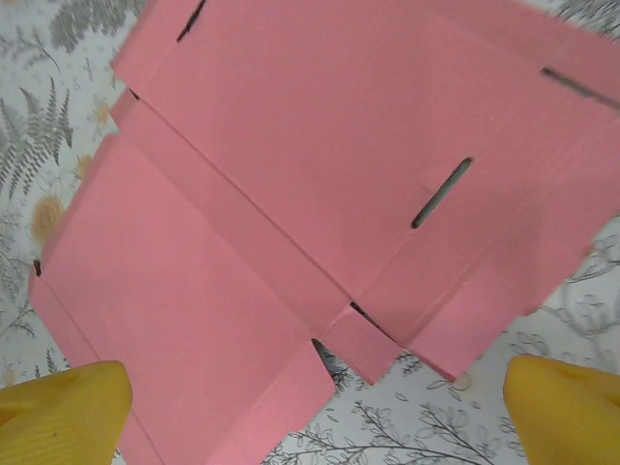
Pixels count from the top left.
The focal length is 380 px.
Tell me the gap between the fingertips and the slit located at (x=441, y=193).
[A] 11.6 centimeters [B] 7.2 centimeters

A

